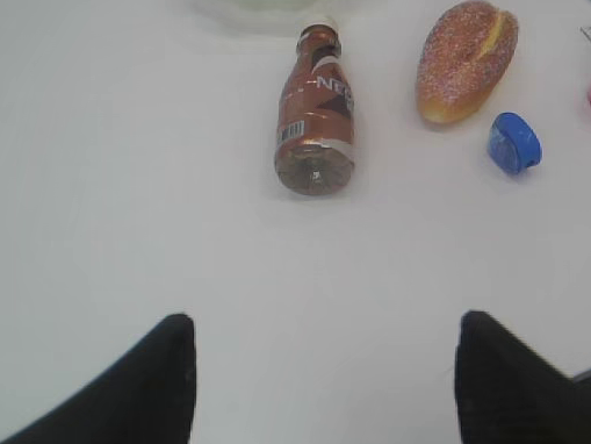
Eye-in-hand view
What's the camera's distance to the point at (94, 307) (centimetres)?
40.8 centimeters
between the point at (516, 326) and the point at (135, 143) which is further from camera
the point at (135, 143)
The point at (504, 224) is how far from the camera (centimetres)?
38.8 centimeters
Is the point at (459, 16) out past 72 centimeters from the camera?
no
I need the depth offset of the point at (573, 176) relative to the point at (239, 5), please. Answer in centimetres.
-17.5 centimeters
